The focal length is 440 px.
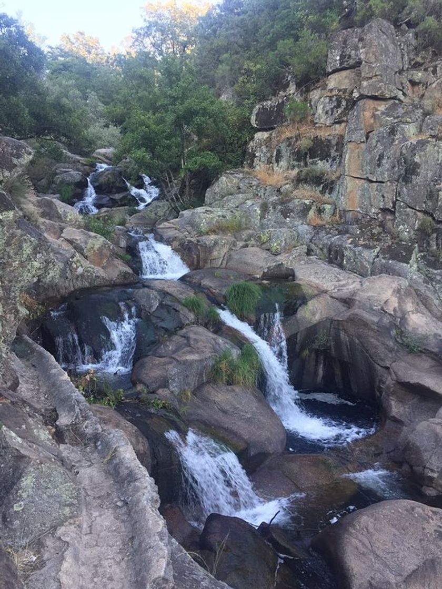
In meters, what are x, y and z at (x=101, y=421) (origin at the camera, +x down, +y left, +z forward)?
(1.90, 1.78, 6.54)

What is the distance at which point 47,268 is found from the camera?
272 inches

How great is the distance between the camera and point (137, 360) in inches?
387

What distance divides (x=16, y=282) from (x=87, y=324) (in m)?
4.08

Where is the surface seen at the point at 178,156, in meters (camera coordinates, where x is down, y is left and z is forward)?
(-5.96, 1.85, 18.91)

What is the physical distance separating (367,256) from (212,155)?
8.58 metres

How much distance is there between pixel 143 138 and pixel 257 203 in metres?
5.30

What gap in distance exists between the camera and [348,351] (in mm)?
11953

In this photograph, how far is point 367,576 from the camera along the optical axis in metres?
5.64

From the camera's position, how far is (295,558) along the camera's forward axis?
6383 mm

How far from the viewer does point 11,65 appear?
15.2 metres

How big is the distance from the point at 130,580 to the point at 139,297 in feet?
26.8

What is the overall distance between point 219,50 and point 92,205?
1411 centimetres

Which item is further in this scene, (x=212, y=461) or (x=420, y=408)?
(x=420, y=408)

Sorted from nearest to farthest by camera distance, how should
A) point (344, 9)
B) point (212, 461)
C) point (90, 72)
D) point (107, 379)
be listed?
1. point (212, 461)
2. point (107, 379)
3. point (344, 9)
4. point (90, 72)

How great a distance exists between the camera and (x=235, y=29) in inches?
1058

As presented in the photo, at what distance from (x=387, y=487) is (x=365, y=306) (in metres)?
5.18

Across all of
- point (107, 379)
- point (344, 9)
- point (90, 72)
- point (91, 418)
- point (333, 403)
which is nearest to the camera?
point (91, 418)

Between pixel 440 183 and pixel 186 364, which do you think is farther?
pixel 440 183

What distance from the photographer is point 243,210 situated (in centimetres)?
1778

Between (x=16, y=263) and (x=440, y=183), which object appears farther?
(x=440, y=183)

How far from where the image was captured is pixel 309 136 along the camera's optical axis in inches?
733

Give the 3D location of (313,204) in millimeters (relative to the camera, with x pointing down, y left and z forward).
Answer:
(-3496, -3598, 16969)
